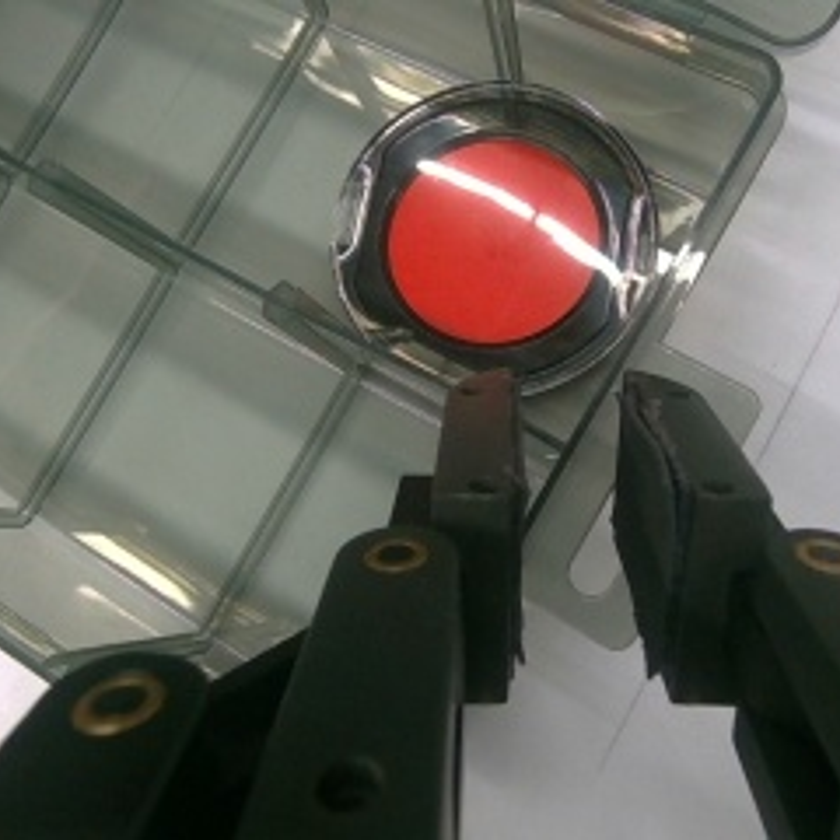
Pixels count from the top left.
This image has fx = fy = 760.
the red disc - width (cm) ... 3.8
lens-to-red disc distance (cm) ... 13.8
